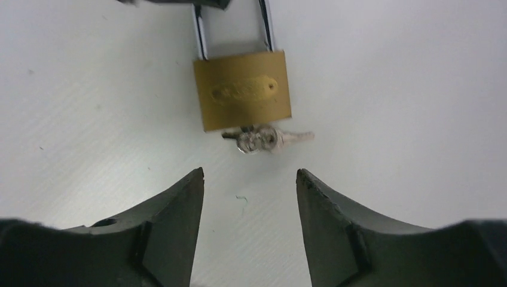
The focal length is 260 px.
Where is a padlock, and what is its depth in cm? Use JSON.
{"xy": [241, 81], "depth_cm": 18.1}
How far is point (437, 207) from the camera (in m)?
0.268
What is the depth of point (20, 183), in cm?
17.3
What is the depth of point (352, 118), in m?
0.227
